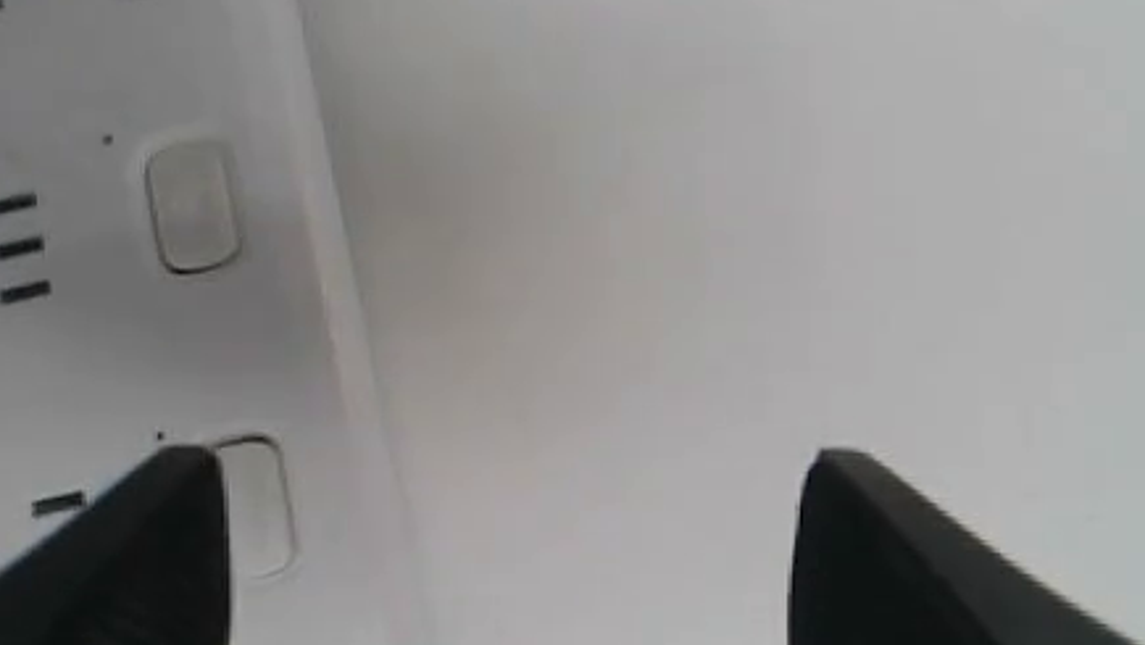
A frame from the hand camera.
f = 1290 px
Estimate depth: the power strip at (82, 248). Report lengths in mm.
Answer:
About 182 millimetres
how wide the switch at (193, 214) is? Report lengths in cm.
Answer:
About 1.1 centimetres
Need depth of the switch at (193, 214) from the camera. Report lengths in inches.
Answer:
About 7.1 inches
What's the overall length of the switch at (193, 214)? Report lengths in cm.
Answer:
About 1.8 centimetres
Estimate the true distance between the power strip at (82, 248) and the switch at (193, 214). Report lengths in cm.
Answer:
About 1.6 centimetres
